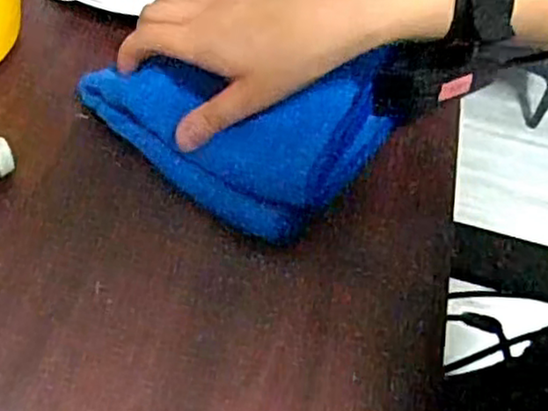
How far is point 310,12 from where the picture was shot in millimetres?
379

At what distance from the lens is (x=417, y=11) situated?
1.250 feet

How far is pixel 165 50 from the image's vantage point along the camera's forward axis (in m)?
0.40

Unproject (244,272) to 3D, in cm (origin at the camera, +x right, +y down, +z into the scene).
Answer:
(-1.7, 3.6, 38.7)

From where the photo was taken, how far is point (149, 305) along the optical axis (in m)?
0.36

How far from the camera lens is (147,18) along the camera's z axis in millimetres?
410

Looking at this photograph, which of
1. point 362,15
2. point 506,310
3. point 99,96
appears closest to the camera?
point 362,15

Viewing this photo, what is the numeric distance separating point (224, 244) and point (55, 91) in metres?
0.20

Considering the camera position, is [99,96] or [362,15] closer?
[362,15]

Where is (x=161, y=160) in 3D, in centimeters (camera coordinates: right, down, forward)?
(-6.9, -2.7, 41.2)

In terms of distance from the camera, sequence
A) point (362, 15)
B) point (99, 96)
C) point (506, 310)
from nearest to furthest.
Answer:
point (362, 15)
point (99, 96)
point (506, 310)

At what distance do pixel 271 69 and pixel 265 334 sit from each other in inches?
5.66

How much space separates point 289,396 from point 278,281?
0.210 feet

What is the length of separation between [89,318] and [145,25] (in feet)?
0.58

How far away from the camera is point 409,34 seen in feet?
1.27

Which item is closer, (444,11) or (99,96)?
(444,11)

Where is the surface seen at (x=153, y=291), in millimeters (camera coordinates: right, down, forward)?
(-65, 46, 370)

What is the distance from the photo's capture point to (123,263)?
0.38m

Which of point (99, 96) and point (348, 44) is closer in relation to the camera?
point (348, 44)

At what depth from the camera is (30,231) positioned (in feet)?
1.22

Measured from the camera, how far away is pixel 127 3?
48.3 cm

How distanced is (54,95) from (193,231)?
184mm

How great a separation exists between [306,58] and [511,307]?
0.27 metres
